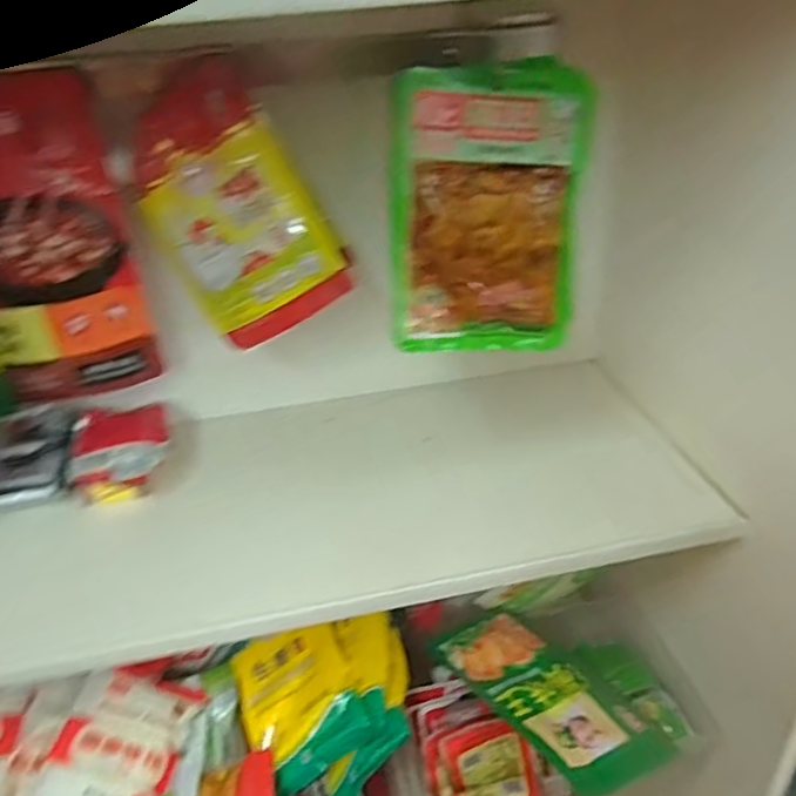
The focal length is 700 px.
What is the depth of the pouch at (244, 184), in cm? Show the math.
Opposite edges: (165, 79), (311, 316)
True span ~ 23.4 cm
Span in the image = sqrt((311 - 165)**2 + (316 - 79)**2) = 278 px
Distance = focal length * true span / span in the image = 700 * 23.4 / 278 = 58.9 cm
